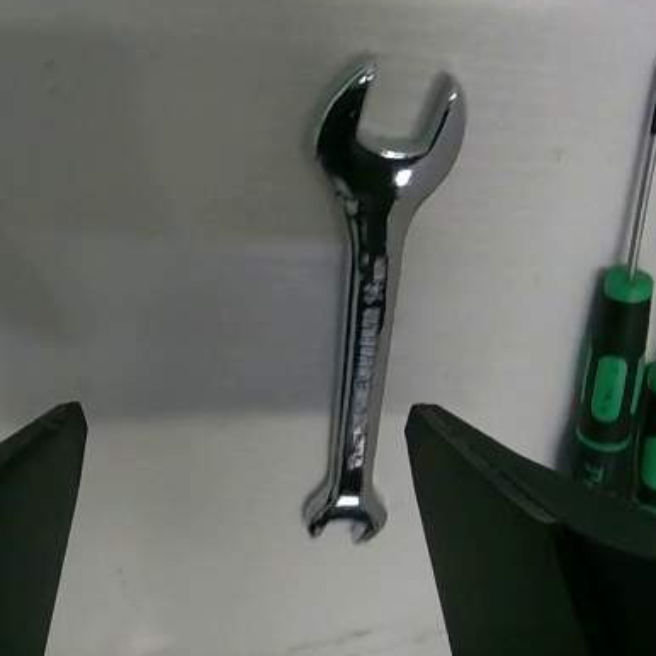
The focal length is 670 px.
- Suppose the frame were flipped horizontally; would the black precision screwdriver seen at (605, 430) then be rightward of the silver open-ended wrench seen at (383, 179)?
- No
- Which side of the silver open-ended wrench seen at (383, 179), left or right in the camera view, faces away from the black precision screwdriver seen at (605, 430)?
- Left
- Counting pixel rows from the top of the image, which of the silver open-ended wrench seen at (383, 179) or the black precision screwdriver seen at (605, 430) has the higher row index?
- The black precision screwdriver
